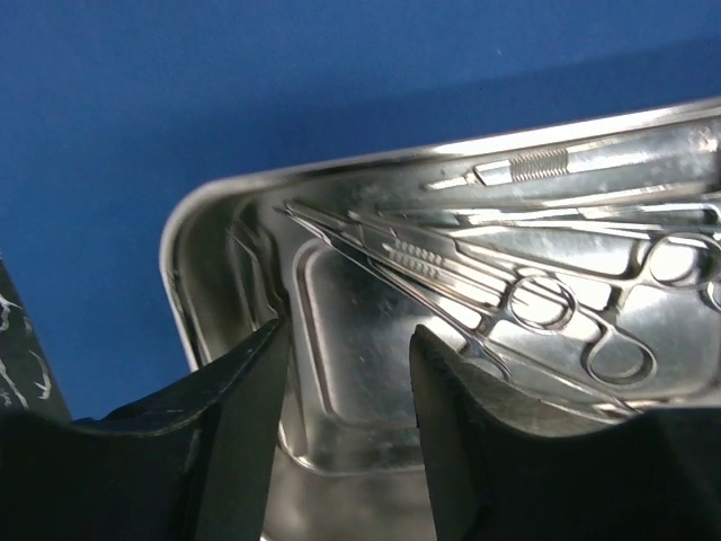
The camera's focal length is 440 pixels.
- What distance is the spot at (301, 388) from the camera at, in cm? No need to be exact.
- Its depth is about 20 centimetres.
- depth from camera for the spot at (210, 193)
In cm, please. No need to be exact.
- I'd say 15 centimetres.
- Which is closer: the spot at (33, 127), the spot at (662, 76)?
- The spot at (662, 76) is closest.
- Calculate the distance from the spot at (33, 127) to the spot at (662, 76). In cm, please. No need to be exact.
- Close to 24 centimetres.
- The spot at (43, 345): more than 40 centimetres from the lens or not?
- Nope
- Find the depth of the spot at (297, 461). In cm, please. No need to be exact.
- Depth: 21 centimetres.
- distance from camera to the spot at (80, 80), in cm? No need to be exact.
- Depth: 17 centimetres.
